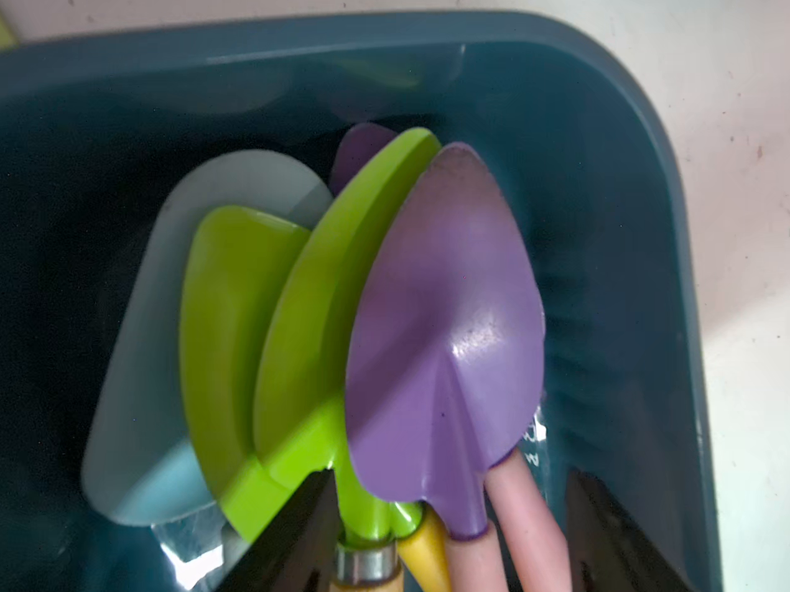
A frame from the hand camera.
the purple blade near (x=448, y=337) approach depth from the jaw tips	1.5 in.
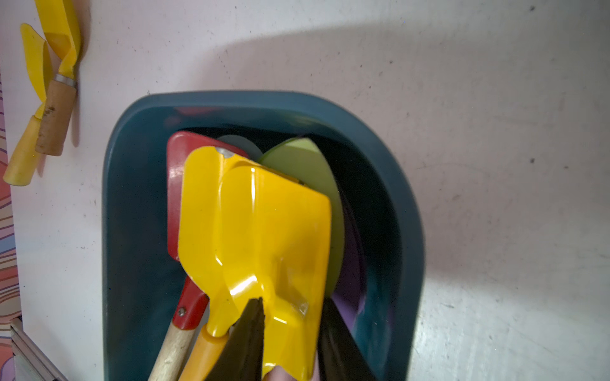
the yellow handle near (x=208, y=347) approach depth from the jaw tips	0.4 in.
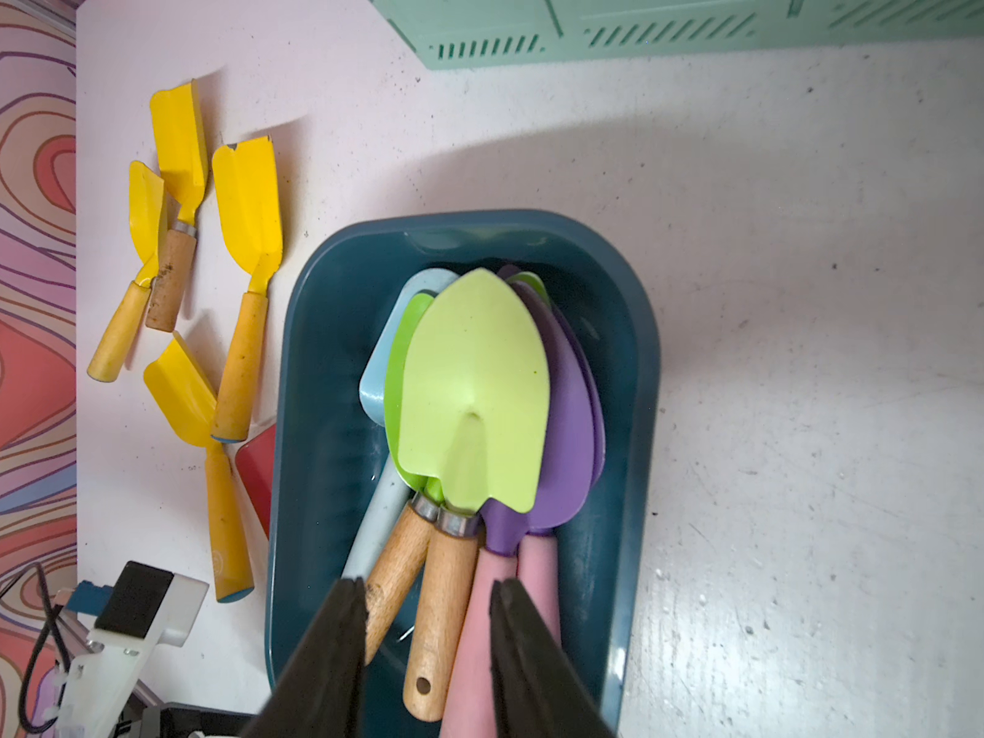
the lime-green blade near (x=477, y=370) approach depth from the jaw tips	4.0 in.
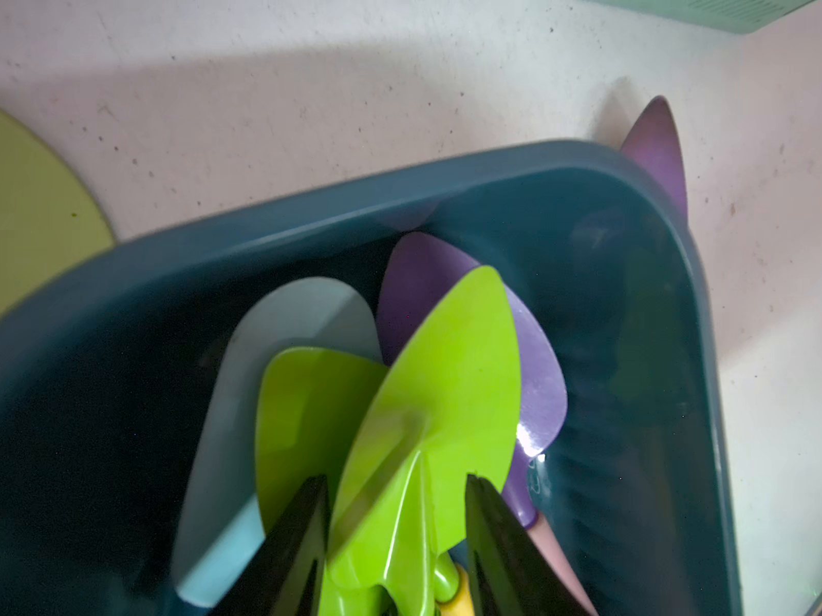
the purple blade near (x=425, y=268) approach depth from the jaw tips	1.5 in.
